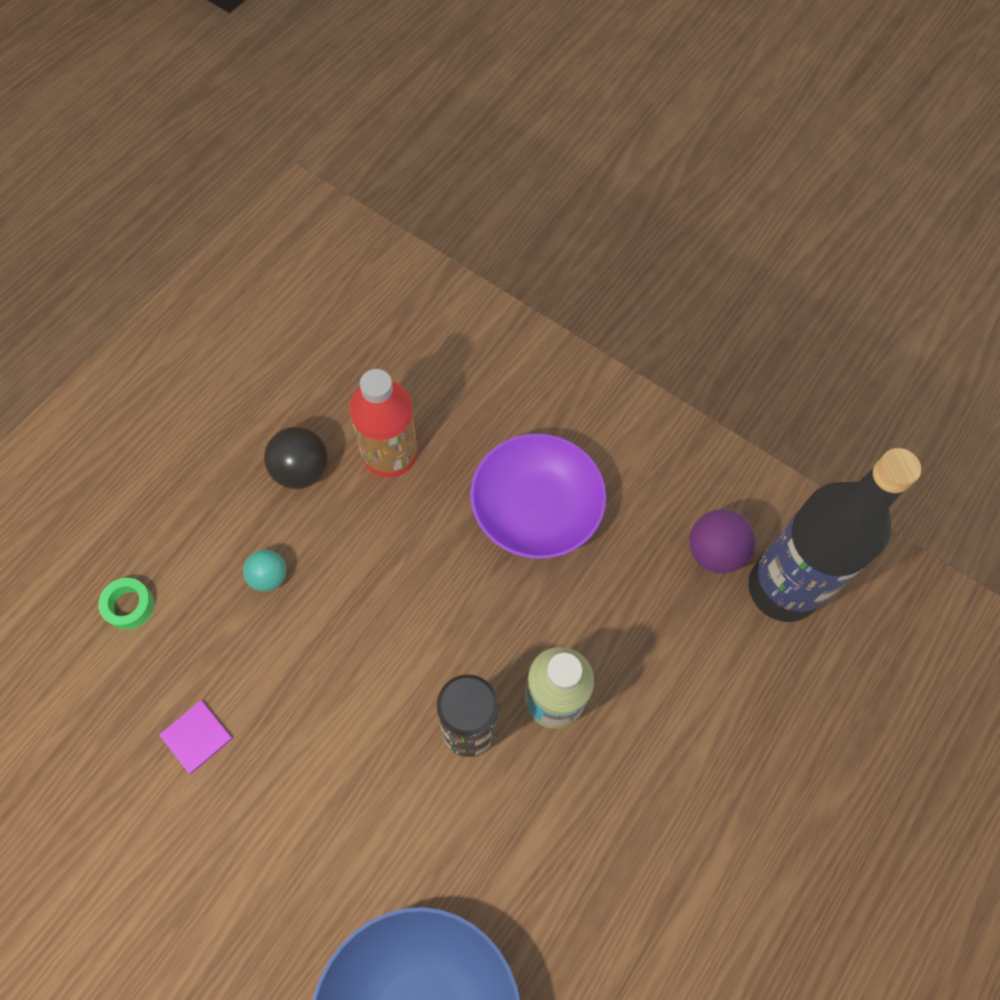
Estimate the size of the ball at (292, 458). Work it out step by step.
Actual size ≈ 6.4 cm
Edges: (264, 458), (327, 458)
Size in the image = 327 - 264 = 63 px
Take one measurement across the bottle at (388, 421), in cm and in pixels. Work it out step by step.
Actual size ≈ 5.8 cm
Edges: (354, 428), (412, 418)
Size in the image = sqrt((412 - 354)^2 + (428 - 418)^2) = 59 px
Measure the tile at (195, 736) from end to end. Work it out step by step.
Actual size ≈ 4.9 cm
Edges: (175, 754), (216, 720)
Size in the image = sqrt((216 - 175)^2 + (754 - 720)^2) = 53 px
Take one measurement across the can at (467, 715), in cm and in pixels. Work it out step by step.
Actual size ≈ 5.0 cm
Edges: (438, 715), (497, 715)
Size in the image = 497 - 438 = 59 px
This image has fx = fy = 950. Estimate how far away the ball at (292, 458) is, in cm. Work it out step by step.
Distance = focal length * actual size / size in the image = 950 * 6.4 / 63 = 96.5 cm
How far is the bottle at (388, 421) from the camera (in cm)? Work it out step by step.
Distance = focal length * actual size / size in the image = 950 * 5.8 / 59 = 93.4 cm
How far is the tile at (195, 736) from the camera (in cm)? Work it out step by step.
Distance = focal length * actual size / size in the image = 950 * 4.9 / 53 = 87.8 cm
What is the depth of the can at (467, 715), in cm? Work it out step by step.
Distance = focal length * actual size / size in the image = 950 * 5.0 / 59 = 80.5 cm
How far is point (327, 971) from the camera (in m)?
0.801
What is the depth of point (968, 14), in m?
2.334
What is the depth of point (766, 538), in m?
1.019
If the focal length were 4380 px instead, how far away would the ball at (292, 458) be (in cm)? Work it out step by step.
Distance = focal length * actual size / size in the image = 4380 * 6.4 / 63 = 445.0 cm
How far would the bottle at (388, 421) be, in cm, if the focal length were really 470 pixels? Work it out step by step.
Distance = focal length * actual size / size in the image = 470 * 5.8 / 59 = 46.2 cm
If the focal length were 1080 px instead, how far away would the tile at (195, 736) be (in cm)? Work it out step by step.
Distance = focal length * actual size / size in the image = 1080 * 4.9 / 53 = 99.8 cm
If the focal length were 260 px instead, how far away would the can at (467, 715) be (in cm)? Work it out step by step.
Distance = focal length * actual size / size in the image = 260 * 5.0 / 59 = 22.0 cm
